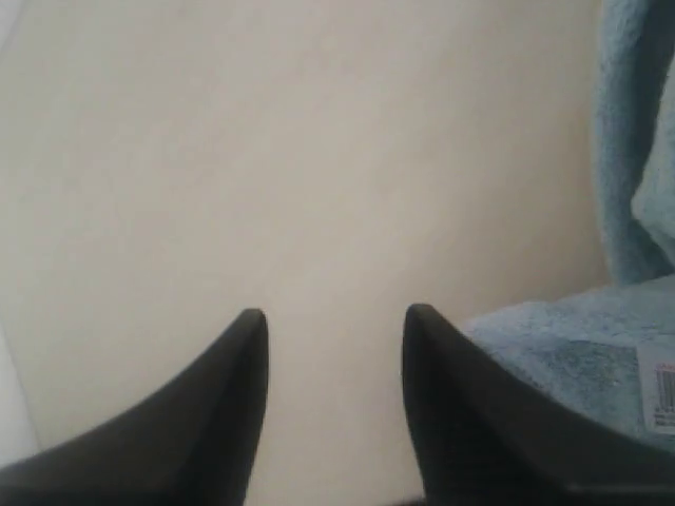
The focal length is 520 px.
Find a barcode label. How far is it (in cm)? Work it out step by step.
Pixel: (655, 358)
Opposite edges: (656, 346), (656, 431)
Apparent span = 431 - 346 = 85 px
Actual span ≈ 2.8 cm
Distance from the camera = focal length · actual span / apparent span = 520 · 2.8 / 85 = 17.1 cm
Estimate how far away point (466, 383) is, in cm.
8.2
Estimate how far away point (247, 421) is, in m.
0.098
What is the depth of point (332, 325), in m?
0.270
